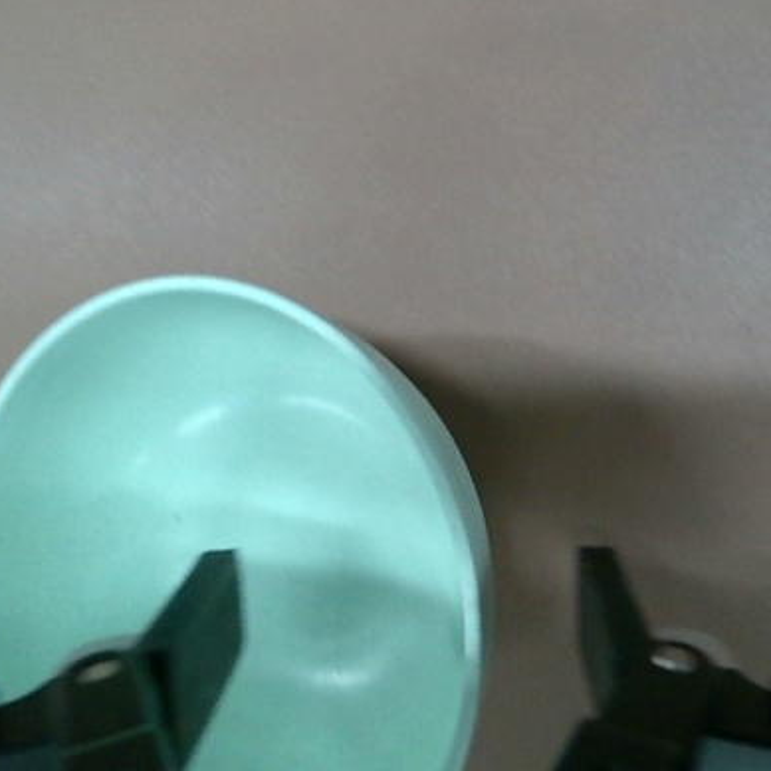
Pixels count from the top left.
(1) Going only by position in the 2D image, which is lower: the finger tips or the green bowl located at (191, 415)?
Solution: the finger tips
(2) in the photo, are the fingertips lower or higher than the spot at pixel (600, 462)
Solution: lower
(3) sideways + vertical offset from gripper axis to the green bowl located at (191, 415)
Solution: left by 6.1 cm, up by 2.3 cm
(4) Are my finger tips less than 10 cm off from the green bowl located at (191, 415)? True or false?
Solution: true
